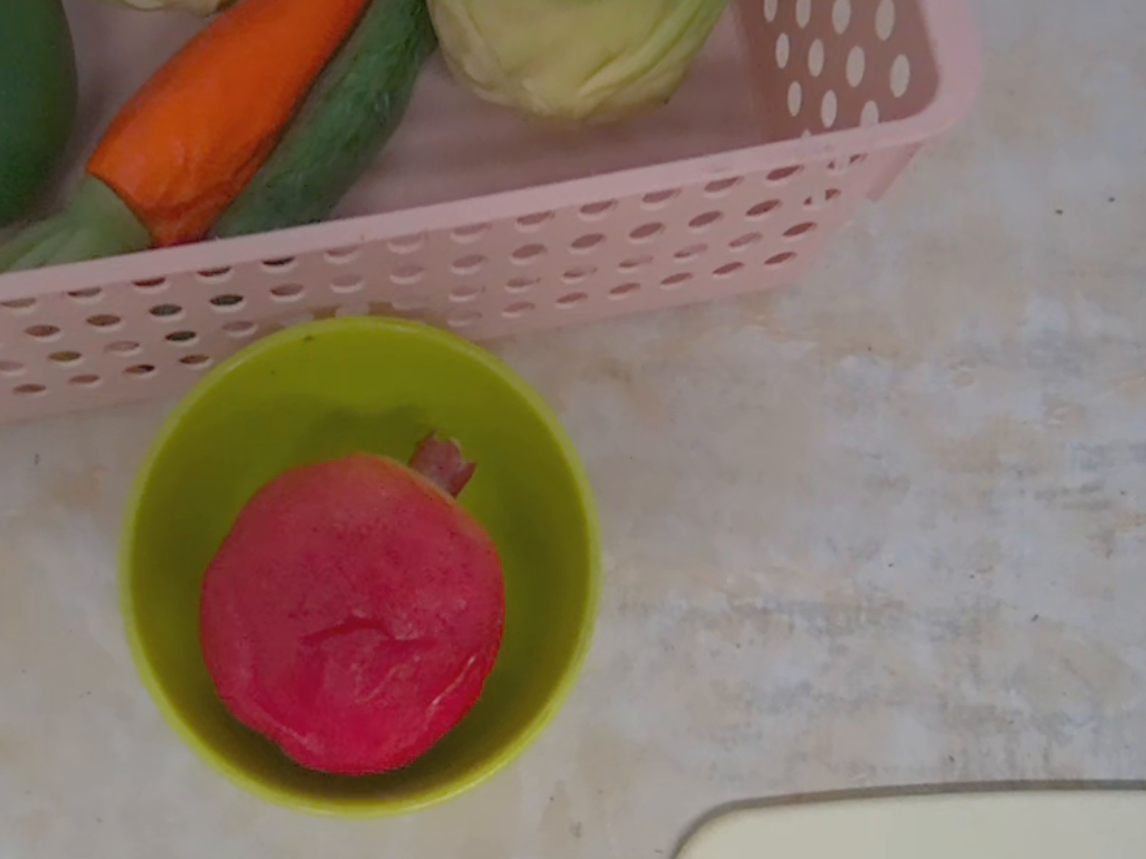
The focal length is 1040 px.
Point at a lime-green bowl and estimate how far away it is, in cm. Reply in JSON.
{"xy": [179, 530], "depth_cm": 25.1}
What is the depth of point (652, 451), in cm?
29.4
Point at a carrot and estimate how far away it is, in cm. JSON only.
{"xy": [263, 55], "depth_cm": 28.7}
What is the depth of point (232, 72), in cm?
28.3
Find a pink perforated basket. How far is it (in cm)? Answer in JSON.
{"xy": [294, 306], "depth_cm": 25.7}
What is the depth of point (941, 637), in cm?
28.4
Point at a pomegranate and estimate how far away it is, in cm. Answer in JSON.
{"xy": [350, 614], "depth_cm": 21.5}
